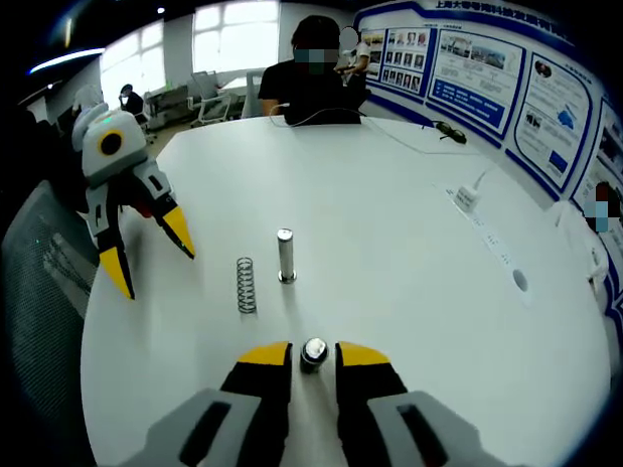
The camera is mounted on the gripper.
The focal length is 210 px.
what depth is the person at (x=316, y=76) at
It's 69.4 cm away.
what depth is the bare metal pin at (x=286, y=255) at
It's 16.4 cm away.
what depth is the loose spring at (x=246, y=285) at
It's 18.5 cm away.
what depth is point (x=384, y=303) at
It's 18.0 cm away.
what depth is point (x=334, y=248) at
It's 22.4 cm away.
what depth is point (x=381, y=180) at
It's 33.4 cm away.
